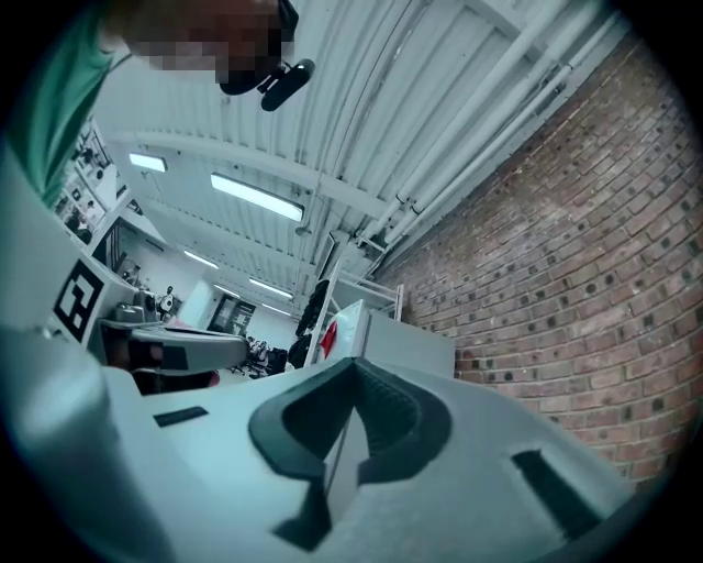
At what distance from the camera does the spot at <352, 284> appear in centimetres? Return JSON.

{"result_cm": 131}

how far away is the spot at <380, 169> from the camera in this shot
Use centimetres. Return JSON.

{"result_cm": 147}

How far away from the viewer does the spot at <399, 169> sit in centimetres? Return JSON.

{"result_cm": 143}

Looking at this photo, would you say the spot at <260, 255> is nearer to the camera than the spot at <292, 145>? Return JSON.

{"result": false}

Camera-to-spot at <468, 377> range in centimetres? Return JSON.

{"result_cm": 63}

